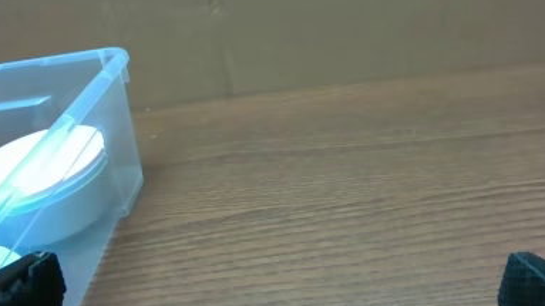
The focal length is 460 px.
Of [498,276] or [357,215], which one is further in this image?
[357,215]

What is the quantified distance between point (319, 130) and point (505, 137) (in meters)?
0.190

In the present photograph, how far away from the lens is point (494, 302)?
0.298 metres

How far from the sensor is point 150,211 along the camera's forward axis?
0.439m

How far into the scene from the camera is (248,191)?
17.48 inches

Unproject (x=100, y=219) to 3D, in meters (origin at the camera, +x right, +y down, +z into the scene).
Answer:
(-0.143, 0.055, 0.391)

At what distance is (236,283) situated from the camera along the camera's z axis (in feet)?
1.138

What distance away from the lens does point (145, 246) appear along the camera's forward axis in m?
0.399

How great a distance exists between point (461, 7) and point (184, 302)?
46.8 centimetres

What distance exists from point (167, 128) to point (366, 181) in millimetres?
275

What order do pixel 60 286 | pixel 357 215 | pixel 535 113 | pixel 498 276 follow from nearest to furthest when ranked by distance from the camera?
pixel 60 286 → pixel 498 276 → pixel 357 215 → pixel 535 113

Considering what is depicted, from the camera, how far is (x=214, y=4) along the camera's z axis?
1.886ft

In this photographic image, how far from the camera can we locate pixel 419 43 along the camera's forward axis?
1.917ft

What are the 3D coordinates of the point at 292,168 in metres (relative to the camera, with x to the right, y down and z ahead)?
(0.020, 0.015, 0.463)

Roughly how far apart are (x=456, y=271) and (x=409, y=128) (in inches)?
7.82

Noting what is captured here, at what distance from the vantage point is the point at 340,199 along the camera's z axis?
0.409 meters

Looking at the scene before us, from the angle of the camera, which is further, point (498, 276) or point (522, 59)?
point (522, 59)
